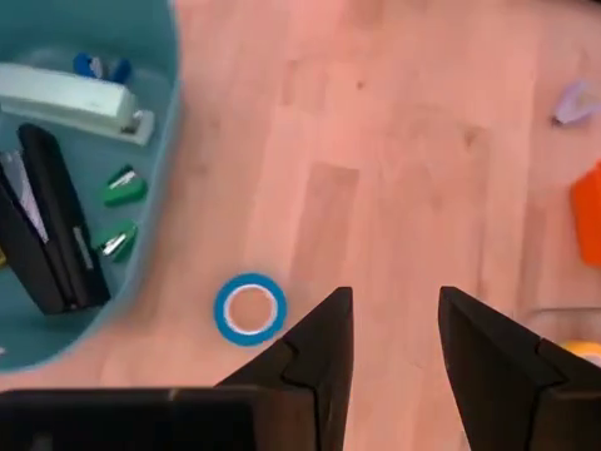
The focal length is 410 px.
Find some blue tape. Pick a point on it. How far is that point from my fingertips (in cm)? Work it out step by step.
Where the fingertips would meet: pixel (394, 300), depth ≈ 11.0 cm
Blue tape: pixel (241, 337), depth ≈ 34.2 cm
Ahead = object depth - fingertip depth = 34.2 - 11.0 = 23.2 cm
Right of the fingertips ≈ -10.8 cm
Down from the fingertips ≈ 7.2 cm
Straight-line distance = √(ahead² + right² + down²) = √(23.2² + (-10.8)² + 7.2²) = 26.6 cm
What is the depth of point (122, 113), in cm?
32.2
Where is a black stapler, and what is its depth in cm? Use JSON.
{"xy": [43, 237], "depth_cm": 31.9}
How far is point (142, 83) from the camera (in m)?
0.377
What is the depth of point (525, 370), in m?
0.063
